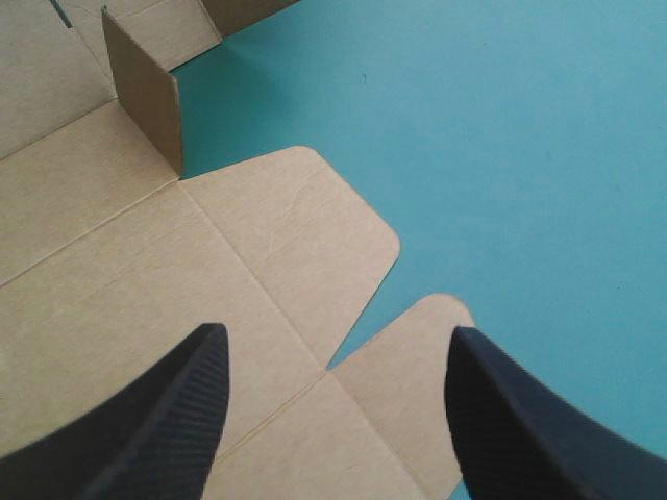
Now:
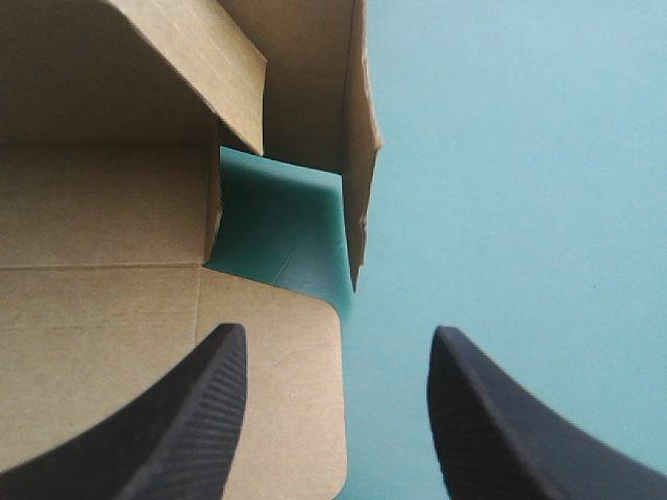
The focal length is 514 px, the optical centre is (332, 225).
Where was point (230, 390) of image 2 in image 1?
on the gripper
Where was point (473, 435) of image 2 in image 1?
on the gripper
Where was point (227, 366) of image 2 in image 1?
on the gripper
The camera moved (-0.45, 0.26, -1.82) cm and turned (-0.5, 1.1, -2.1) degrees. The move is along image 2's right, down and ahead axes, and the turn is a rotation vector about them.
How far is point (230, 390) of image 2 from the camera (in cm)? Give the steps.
Match in image 1: it moves with the camera, so can't triangulate
Depth by eye ≈ 10.5 cm
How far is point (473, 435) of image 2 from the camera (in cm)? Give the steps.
Match in image 1: it moves with the camera, so can't triangulate
Depth by eye ≈ 9.0 cm
